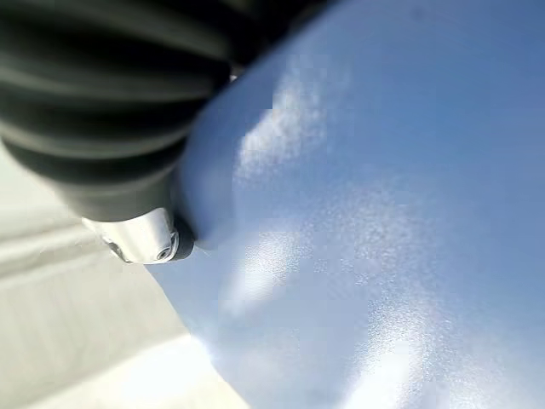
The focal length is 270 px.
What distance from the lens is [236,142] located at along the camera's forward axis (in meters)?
0.074

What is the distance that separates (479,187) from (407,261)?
24mm

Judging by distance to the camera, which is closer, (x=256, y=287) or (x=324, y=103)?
(x=324, y=103)

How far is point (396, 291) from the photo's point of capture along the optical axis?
0.073 metres

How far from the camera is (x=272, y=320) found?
0.370 ft

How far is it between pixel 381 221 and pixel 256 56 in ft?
0.159

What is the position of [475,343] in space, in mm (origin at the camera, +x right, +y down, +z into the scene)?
(54, 33, 68)

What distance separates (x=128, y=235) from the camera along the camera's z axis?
92 millimetres

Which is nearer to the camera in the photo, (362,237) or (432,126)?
(432,126)

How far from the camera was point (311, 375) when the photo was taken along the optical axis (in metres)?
0.120

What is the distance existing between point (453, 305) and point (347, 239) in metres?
0.029

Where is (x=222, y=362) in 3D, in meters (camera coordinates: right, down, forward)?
(-0.025, 0.093, 0.170)

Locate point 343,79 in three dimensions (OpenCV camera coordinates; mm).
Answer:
(16, -27, 53)

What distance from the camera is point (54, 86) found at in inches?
2.12

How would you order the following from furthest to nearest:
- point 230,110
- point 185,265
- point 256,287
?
1. point 185,265
2. point 256,287
3. point 230,110

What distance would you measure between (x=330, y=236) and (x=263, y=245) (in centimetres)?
2.4

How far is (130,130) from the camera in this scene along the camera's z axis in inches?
2.63

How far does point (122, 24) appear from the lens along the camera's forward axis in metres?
0.052

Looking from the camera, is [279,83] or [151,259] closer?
[279,83]

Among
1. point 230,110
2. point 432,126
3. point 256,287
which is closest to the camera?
point 432,126

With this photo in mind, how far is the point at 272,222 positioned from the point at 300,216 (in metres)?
0.010

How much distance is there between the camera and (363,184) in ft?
0.202

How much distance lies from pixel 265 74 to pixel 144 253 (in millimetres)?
76
